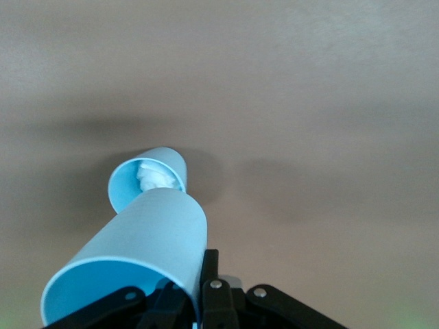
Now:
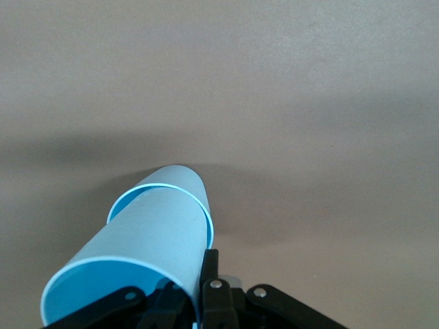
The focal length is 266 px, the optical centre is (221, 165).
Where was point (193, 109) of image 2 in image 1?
[181, 102]
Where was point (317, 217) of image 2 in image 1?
[275, 195]
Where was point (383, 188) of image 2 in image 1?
[328, 175]
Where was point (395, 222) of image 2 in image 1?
[337, 204]
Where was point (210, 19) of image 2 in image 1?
[197, 33]
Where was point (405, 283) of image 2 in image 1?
[343, 254]
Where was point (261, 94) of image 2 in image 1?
[234, 94]
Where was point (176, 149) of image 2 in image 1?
[166, 132]
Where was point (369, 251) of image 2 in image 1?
[315, 225]
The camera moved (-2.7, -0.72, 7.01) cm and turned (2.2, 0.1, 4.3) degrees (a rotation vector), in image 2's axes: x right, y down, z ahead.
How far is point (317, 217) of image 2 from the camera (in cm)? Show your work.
Match in image 1: (275, 195)
Lens distortion: small
Without the rotation = (275, 195) rotated by (-2.2, -0.1, -4.3) degrees = (277, 201)
Disparity in x = 277 - 317 = -40 px
Pixels from centre = 277 - 221 = 56 px
Depth = (focal length × move right - pixels from centre × move ahead) / disparity = (266 × (-2.7) - 56 × 7.01) / (-40) = (-718.2 - 392.56) / (-40) = -1110.76 / (-40) = 27.8 cm
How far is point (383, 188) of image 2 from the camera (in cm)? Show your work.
Match in image 1: (328, 175)
Lens distortion: small
Without the rotation = (328, 175) rotated by (-2.2, -0.1, -4.3) degrees = (328, 177)
Disparity in x = 328 - 383 = -55 px
Pixels from centre = 328 - 221 = 107 px
Depth = (focal length × move right - pixels from centre × move ahead) / disparity = (266 × (-2.7) - 107 × 7.01) / (-55) = (-718.2 - 750.07) / (-55) = -1468.27 / (-55) = 26.7 cm
